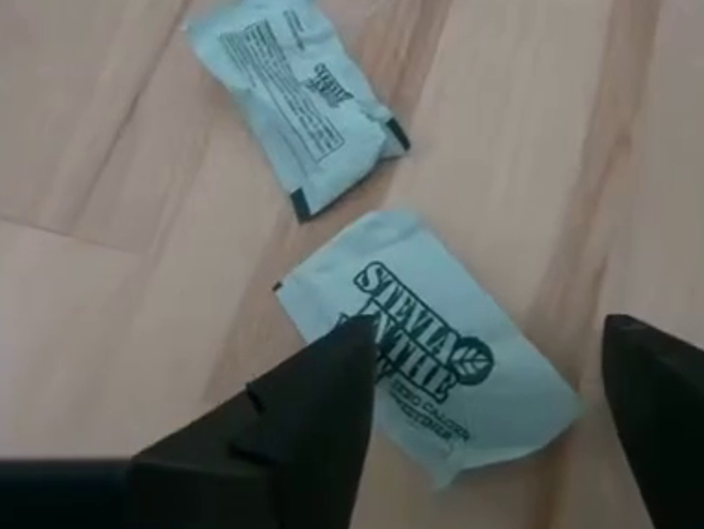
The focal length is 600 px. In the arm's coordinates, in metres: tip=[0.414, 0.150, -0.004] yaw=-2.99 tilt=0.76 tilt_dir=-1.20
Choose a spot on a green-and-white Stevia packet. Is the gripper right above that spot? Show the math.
Green-and-white Stevia packet: pixel (427, 354)
Where the gripper would land: (487, 339)
Offset right in the image ≈ -0.011 m
Offset up in the image ≈ -0.002 m
Image right, in the arm's axes = (cos(yaw), sin(yaw)) = (cos(-2.99), sin(-2.99)) = (-0.989, -0.151)
Image up, in the arm's axes = (-sin(yaw), cos(yaw)) = (0.151, -0.989)
Move = offset right · image right + offset up · image up = -0.011 · (-0.989, -0.151) + (-0.002) · (0.151, -0.989) = (0.011, 0.004) m
Target = tip + move = (0.414, 0.150) + (0.011, 0.004) = (0.425, 0.154) m
Length of the move = √(0.011² + 0.004²) = 0.012 m
Lined up (within 0.02 m)? 0.012 < 0.02, so yes
